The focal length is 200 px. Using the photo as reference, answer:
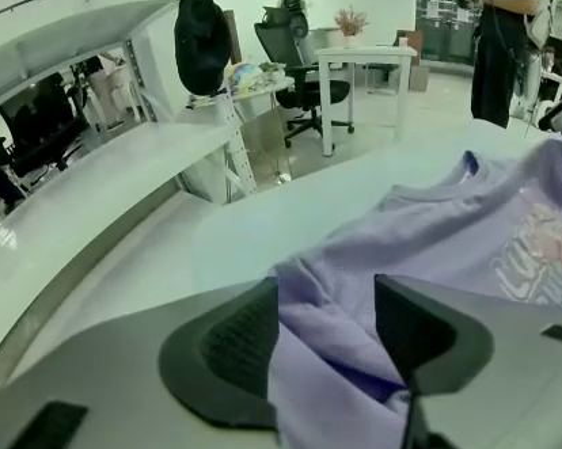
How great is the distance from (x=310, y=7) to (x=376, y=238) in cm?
459.9

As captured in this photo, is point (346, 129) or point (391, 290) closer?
point (391, 290)

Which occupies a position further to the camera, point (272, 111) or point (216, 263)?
point (272, 111)

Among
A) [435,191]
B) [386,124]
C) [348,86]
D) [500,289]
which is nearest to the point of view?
[500,289]

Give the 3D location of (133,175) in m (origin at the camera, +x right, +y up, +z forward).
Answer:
(-0.396, 0.111, 0.494)

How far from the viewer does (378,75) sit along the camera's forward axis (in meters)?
2.600

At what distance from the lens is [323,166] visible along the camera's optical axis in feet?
4.598

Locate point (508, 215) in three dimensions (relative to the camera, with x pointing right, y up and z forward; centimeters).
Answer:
(26.9, -0.5, 15.7)

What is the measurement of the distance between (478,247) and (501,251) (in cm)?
2.7

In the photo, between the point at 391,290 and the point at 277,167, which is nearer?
the point at 391,290

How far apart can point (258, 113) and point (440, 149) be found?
155.4cm

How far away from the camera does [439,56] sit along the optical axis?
9.315 ft

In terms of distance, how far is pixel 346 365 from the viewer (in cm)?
12.6

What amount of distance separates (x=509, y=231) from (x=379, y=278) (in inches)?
7.90

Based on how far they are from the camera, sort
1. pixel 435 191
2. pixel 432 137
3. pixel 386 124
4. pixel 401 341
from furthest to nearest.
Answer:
pixel 386 124
pixel 432 137
pixel 435 191
pixel 401 341

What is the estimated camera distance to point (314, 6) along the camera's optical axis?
240.4 cm

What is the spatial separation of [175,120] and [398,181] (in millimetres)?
890

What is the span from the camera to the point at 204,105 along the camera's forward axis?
0.661 meters

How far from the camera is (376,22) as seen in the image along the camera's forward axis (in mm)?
2165

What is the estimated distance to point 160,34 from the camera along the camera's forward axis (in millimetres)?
591

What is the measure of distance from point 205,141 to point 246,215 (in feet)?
1.484

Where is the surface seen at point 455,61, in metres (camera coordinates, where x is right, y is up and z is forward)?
(4.053, 3.751, 2.719)

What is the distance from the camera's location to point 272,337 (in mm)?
119
